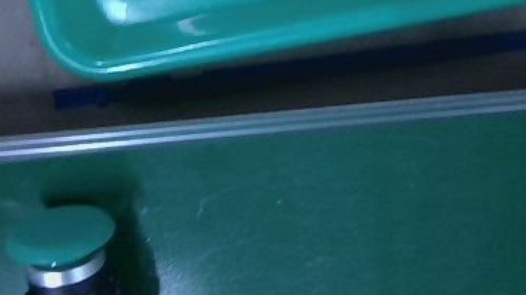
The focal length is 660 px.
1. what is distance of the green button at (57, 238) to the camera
Roughly 25.6 centimeters
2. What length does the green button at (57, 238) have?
Roughly 4.1 centimeters
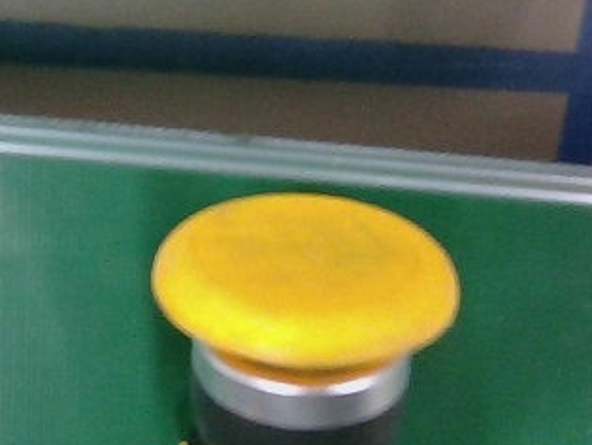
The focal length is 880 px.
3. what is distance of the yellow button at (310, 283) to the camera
Roughly 12.4 centimeters
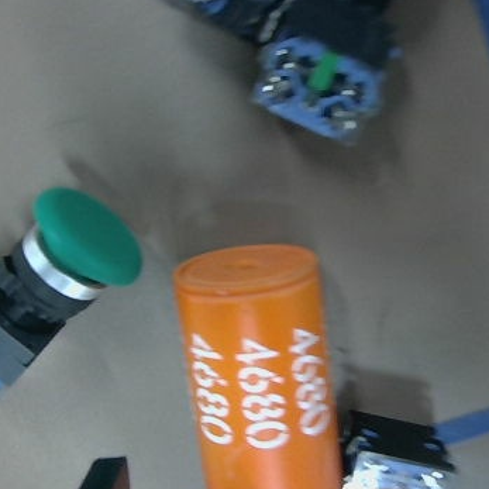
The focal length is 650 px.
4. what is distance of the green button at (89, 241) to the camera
Roughly 19.4 centimeters
